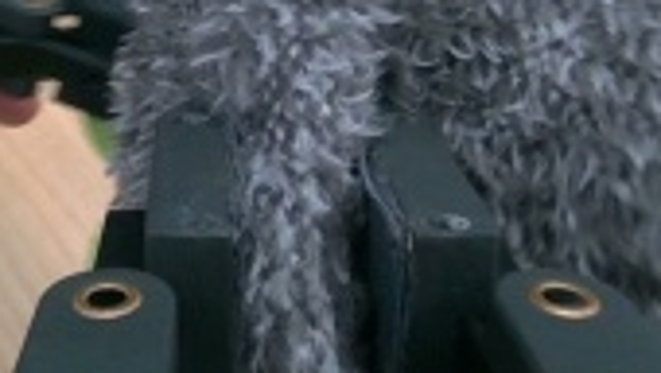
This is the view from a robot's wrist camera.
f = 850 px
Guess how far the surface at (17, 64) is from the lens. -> 14.8 cm
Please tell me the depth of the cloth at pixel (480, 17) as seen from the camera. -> 9.5 cm
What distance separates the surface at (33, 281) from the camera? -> 27.2 cm
